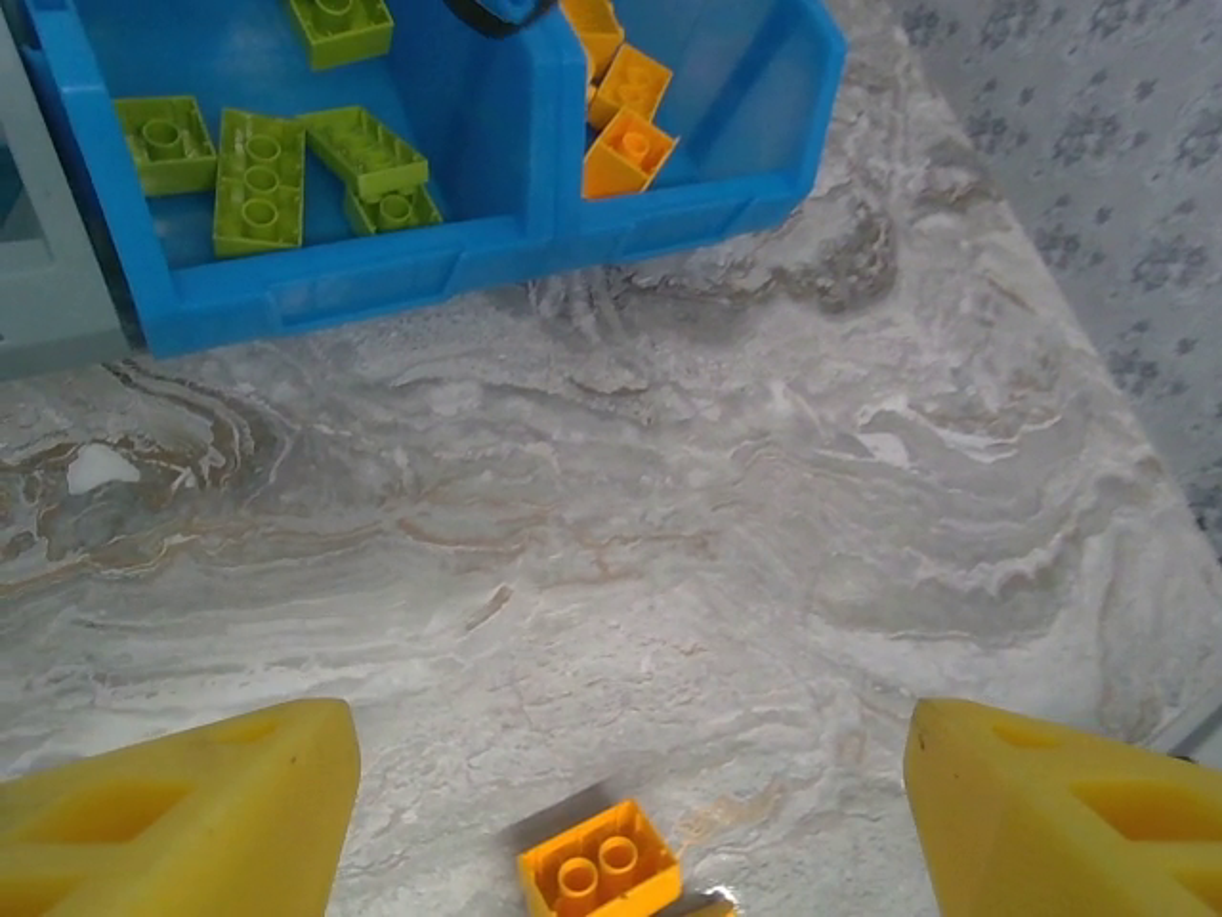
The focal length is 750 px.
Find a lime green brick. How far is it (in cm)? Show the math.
Pixel: (340, 33)
Opposite edges: (298, 35), (392, 35)
Size in the image = 392 − 298 = 94 px
Actual size ≈ 4.1 cm
Depth = focal length × actual size ÷ size in the image = 750 × 4.1 ÷ 94 = 32.7 cm
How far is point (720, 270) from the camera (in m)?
0.41
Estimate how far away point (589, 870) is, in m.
0.26
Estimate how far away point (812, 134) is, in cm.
35.8
